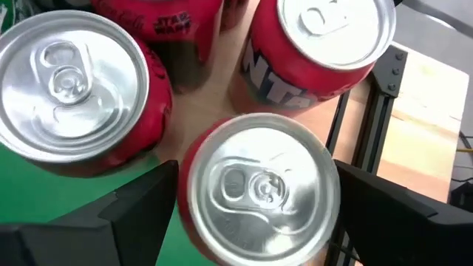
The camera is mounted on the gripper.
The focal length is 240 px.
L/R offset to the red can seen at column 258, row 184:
Left: 2 mm
